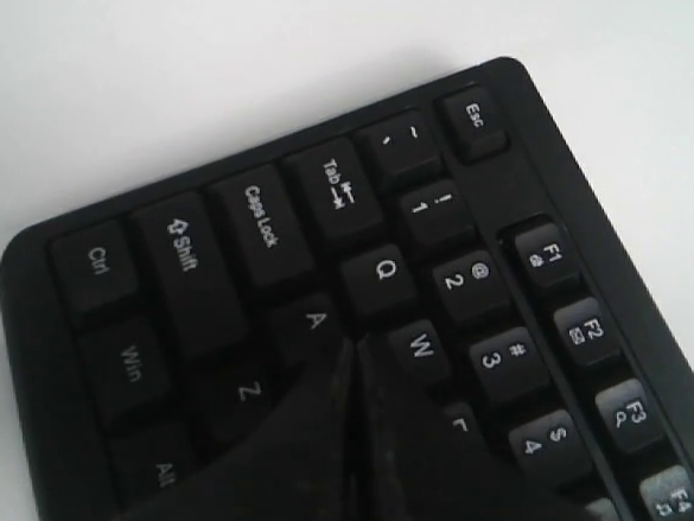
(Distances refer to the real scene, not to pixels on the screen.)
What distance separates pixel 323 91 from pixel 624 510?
0.124 meters

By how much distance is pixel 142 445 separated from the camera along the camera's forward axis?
0.123 m

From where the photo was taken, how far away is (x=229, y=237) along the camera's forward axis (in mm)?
134

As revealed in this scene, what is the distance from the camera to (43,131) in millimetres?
158

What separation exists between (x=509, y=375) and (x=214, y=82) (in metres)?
0.110

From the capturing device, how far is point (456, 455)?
7.2 cm

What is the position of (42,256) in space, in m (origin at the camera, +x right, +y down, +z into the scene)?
(-0.070, -0.001, 0.135)

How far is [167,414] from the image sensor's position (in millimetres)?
125

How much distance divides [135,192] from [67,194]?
27 mm

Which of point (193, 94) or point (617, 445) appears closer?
point (617, 445)

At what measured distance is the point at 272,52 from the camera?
16.6 centimetres

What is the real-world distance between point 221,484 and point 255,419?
6.1 centimetres

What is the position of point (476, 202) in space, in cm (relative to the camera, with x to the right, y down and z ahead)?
(3.0, -1.4, 13.7)

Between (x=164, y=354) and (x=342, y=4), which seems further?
(x=342, y=4)

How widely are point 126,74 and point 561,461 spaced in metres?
0.146

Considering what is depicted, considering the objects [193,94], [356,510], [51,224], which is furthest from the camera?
[193,94]

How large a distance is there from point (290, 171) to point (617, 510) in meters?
0.101

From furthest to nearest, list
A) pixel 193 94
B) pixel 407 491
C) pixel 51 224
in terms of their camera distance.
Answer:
pixel 193 94
pixel 51 224
pixel 407 491

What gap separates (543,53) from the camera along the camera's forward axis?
168 millimetres

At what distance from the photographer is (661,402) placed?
0.419 ft

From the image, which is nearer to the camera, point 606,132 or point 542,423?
point 542,423

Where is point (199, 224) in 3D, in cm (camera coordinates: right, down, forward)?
(-3.4, -0.8, 13.4)

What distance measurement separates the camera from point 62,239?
13.4 centimetres
